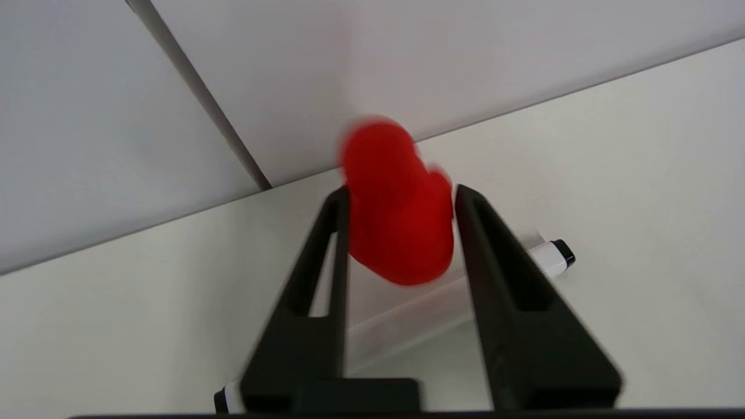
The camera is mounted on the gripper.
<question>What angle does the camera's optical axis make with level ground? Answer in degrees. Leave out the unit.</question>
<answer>60</answer>
